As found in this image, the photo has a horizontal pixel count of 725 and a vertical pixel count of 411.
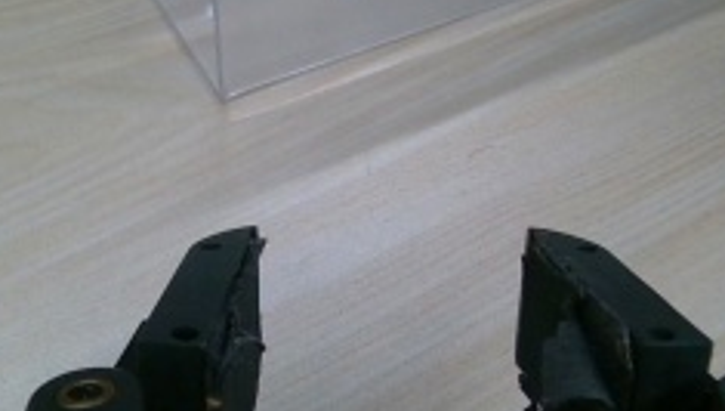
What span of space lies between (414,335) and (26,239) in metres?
0.096

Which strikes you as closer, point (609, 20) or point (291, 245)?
point (291, 245)

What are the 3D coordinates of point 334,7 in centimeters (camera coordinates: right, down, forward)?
(-0.8, -5.3, 18.4)

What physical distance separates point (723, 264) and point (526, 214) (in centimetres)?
5.3

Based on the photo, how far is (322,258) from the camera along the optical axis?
0.165 m

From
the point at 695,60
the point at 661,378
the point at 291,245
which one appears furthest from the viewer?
the point at 695,60

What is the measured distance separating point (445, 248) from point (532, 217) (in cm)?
2.7

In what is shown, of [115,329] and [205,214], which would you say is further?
[205,214]

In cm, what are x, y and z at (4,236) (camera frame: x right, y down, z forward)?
(-8.6, 0.7, 15.7)

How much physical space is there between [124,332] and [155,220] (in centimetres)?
3.0

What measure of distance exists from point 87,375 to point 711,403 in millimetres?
67

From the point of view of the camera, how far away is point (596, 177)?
0.626 feet

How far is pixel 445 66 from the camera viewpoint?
209 millimetres

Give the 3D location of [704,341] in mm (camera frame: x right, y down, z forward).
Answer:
(37, 15, 73)

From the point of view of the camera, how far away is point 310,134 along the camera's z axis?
18.7 cm

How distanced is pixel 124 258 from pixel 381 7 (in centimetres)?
9.9

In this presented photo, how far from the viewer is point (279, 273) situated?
161mm

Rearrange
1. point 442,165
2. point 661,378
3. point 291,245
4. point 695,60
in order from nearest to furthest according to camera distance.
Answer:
1. point 661,378
2. point 291,245
3. point 442,165
4. point 695,60

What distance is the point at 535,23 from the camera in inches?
8.90

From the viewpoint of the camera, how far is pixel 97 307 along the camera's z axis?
0.150m

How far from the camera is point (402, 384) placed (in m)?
0.148

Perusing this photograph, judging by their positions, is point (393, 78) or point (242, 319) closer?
point (242, 319)

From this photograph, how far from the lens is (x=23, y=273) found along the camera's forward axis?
152 millimetres
